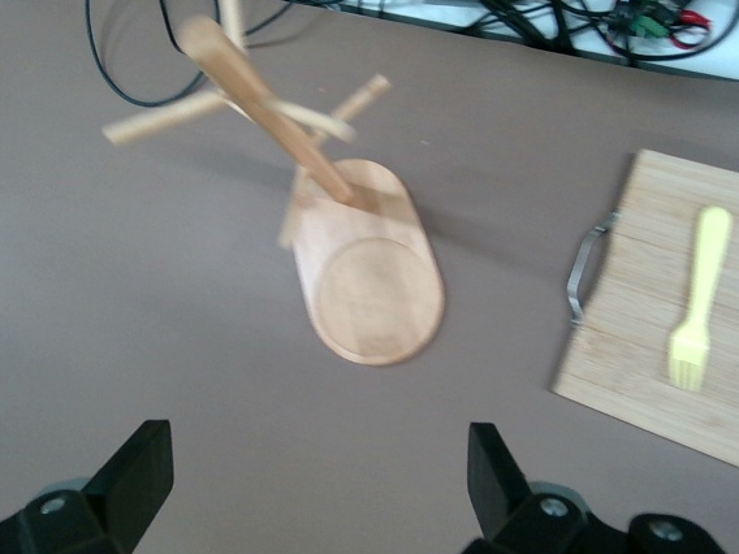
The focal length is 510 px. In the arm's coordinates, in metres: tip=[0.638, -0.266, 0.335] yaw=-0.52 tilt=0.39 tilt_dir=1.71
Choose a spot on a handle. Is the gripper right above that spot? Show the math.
Handle: at (716, 221)
Going straight down, the gripper lands at: (429, 397)
Offset right in the picture ≈ 0.257 m
Offset up in the picture ≈ 0.146 m
Picture right, in the arm's axes = (cos(yaw), sin(yaw)) = (cos(-0.52), sin(-0.52)) = (0.868, -0.497)
Picture up, in the arm's axes = (-sin(yaw), cos(yaw)) = (0.497, 0.868)
Move = offset right × picture right + offset up × picture up = 0.257 × (0.868, -0.497) + 0.146 × (0.497, 0.868) = (0.296, -0.001) m
Goal = tip + move = (0.638, -0.266) + (0.296, -0.001) = (0.934, -0.267) m
Distance to move = √(0.296² + (-0.001)²) = 0.296 m
Lined up (within 0.02 m)? 0.296 ≥ 0.02, so no
